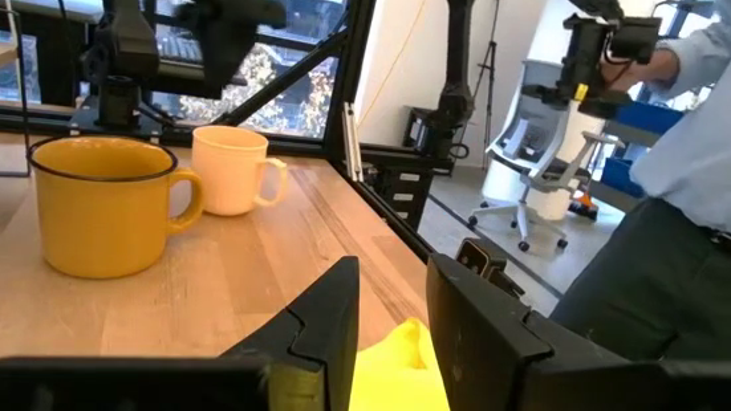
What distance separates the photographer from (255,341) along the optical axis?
6.5cm

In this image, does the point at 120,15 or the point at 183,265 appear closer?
the point at 183,265

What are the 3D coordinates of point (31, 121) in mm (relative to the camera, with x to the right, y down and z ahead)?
(-500, -126, 620)

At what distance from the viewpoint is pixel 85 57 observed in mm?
614

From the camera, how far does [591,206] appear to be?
3340 mm

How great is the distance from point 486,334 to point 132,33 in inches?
26.81

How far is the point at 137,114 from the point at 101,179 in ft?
1.333

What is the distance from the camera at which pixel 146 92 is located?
67.5 cm

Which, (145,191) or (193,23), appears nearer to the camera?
(145,191)

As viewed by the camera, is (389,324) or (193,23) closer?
(389,324)

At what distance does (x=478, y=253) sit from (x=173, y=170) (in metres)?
0.311

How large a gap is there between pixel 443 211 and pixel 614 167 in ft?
3.955

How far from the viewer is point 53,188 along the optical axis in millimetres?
320

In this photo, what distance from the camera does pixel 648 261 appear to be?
581 mm

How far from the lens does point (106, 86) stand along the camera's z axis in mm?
619

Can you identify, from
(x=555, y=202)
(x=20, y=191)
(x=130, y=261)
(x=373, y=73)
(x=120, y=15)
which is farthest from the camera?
(x=373, y=73)

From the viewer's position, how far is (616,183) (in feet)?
9.511

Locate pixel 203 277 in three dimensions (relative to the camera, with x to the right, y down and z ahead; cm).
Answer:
(-15.2, 6.8, 39.8)

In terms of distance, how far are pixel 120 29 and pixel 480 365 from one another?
679mm

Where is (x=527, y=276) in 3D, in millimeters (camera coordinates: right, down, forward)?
(840, 370, 2257)

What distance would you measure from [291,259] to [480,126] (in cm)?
337.2

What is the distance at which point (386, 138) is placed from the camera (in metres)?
3.436

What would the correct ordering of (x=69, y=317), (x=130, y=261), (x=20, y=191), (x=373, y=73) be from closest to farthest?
(x=69, y=317) < (x=130, y=261) < (x=20, y=191) < (x=373, y=73)
